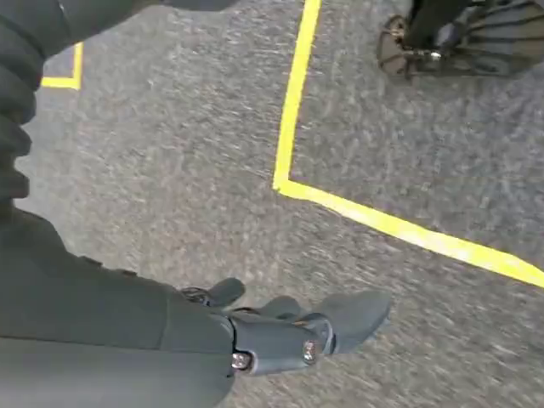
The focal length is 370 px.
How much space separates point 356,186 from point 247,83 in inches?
10.19

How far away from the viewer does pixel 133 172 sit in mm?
833

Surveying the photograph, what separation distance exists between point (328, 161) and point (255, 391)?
40.2 centimetres

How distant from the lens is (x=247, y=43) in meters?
0.600

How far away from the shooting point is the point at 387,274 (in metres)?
0.463

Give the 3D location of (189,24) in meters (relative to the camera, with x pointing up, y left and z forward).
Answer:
(0.338, 0.154, 0.692)

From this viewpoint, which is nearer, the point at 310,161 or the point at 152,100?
the point at 310,161

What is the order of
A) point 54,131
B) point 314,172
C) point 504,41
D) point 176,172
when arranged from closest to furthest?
point 504,41 < point 314,172 < point 176,172 < point 54,131

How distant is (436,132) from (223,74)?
378 millimetres

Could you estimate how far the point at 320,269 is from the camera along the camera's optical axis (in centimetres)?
52.7

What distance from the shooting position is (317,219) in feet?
1.728

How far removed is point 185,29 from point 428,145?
0.515 metres

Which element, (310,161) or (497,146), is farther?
(310,161)

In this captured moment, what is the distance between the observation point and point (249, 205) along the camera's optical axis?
60.9cm

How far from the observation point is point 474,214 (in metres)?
0.398

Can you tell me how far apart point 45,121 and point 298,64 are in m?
0.970

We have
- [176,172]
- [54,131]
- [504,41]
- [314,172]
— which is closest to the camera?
[504,41]

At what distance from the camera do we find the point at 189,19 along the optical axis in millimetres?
692

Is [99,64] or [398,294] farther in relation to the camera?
[99,64]

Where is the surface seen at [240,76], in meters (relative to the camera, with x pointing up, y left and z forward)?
(0.213, 0.053, 0.614)

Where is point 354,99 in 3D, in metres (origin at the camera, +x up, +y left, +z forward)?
(0.138, -0.108, 0.484)

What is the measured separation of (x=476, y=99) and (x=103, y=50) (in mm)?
857

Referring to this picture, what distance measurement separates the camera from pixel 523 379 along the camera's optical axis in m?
0.374
